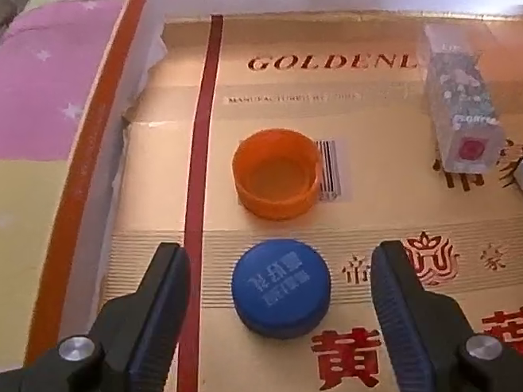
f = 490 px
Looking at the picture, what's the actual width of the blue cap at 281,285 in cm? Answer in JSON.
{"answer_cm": 2.9}
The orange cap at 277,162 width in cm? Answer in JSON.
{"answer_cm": 3.0}
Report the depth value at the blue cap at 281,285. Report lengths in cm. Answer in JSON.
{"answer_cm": 13.4}
